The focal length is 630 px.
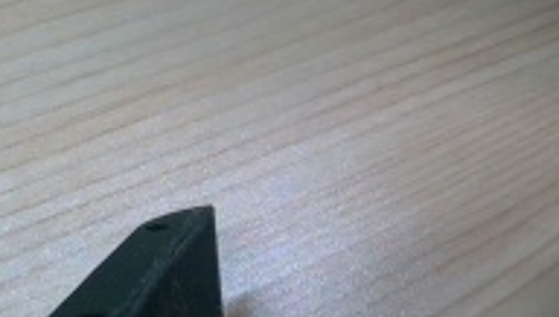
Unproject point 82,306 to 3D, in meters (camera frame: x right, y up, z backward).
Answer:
(-0.021, -0.016, -0.071)

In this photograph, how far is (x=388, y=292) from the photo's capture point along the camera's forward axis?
10.6 cm

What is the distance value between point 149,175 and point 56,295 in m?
0.03

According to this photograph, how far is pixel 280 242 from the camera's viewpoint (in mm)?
113

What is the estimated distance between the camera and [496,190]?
115mm

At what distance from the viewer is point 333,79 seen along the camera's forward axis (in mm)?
134

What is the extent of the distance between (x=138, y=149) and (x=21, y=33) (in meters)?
0.04

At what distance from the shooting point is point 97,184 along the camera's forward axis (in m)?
0.12

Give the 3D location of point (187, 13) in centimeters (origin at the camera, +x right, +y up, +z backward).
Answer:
(-2.0, 3.2, -14.9)

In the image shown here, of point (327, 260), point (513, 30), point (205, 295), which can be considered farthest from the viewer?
point (513, 30)

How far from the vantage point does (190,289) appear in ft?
0.28

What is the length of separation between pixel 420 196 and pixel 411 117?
0.061 ft

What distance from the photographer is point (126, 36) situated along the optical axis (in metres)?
0.15

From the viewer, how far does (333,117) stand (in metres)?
0.13

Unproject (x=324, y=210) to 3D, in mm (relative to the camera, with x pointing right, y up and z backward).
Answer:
(9, -10, -116)

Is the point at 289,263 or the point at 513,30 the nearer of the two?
the point at 289,263

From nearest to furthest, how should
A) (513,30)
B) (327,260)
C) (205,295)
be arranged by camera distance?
1. (205,295)
2. (327,260)
3. (513,30)

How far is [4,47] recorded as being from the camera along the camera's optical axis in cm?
14.7

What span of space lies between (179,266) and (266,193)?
40 mm

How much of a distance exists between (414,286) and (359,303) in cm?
1.0

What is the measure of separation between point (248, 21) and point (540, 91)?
2.56 inches

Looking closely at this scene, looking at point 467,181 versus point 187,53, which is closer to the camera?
point 467,181
